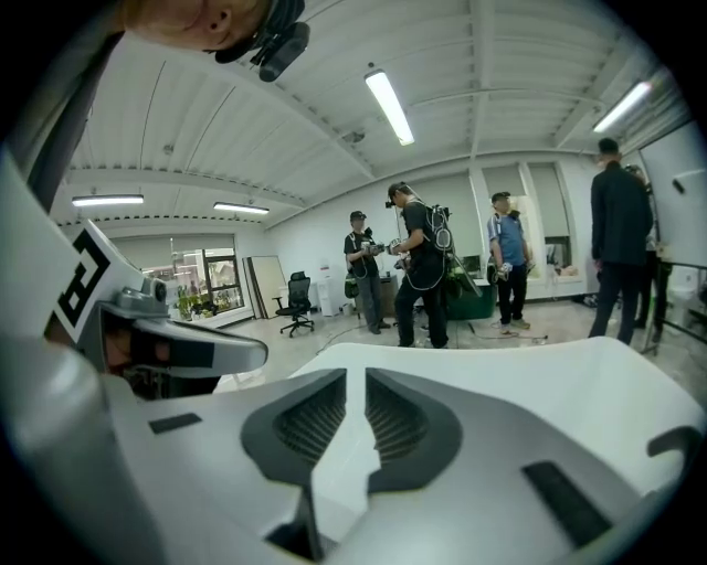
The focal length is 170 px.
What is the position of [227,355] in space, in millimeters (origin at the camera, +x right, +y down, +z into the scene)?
(-99, 54, 105)

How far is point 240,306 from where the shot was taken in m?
4.283

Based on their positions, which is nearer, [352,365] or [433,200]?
[352,365]

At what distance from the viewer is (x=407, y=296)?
1.453 metres

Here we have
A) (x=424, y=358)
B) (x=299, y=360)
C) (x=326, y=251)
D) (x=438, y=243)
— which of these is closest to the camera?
(x=424, y=358)

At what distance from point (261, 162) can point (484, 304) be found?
394.5cm

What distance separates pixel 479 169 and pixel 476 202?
639mm

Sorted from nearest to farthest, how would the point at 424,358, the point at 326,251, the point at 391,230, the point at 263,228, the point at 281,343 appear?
the point at 424,358 → the point at 281,343 → the point at 391,230 → the point at 326,251 → the point at 263,228

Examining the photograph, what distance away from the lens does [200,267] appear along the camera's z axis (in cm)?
340.7

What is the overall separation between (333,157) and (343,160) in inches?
8.13

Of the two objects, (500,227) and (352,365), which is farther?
(500,227)

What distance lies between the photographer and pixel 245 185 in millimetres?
2478

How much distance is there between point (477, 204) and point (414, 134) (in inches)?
63.37

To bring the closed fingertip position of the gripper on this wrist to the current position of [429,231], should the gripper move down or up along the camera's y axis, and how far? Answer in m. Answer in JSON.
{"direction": "up", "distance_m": 0.495}

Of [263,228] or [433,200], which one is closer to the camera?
[433,200]

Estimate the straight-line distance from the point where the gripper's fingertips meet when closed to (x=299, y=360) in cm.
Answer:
219.5

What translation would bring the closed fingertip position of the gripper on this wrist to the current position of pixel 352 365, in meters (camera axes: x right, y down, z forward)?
(-0.004, 0.344, 0.670)

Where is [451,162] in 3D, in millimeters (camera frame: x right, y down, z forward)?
(1783, -2280, 2441)

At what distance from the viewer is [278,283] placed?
4.627 meters

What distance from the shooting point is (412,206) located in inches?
49.57

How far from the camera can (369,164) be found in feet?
8.847

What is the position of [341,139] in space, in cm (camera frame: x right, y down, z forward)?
(-18.2, -201.5, 187.3)

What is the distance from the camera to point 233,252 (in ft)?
13.563

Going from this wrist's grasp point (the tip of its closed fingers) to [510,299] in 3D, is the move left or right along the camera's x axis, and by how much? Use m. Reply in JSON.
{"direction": "right", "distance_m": 1.900}

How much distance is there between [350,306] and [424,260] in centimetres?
241.1

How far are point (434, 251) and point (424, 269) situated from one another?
0.176 metres

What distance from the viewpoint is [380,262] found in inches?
133.99
